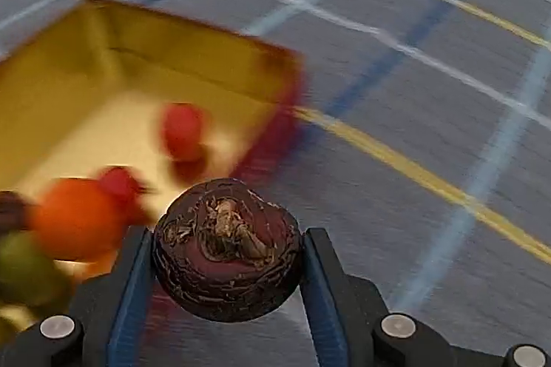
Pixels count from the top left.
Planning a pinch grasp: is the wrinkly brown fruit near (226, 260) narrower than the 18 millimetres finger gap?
no
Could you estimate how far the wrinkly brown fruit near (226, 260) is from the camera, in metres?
0.103 metres
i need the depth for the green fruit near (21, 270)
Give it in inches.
7.4 inches
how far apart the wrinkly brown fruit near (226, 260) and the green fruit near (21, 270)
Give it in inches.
5.2 inches
